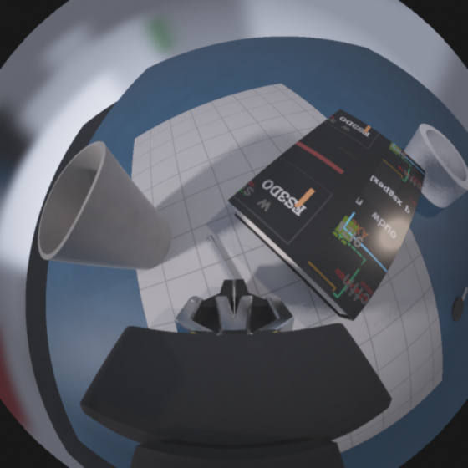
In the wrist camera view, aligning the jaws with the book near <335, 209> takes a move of 71 mm to the right and 60 mm up.
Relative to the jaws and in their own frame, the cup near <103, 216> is 66 mm to the left, 61 mm up and 34 mm back.
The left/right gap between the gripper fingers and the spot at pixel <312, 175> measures 61 mm to the right.
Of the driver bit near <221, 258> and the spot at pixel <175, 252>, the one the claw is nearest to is the driver bit near <221, 258>.
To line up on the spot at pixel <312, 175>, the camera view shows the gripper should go up.
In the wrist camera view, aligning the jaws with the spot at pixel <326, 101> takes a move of 139 mm to the right and 215 mm up.
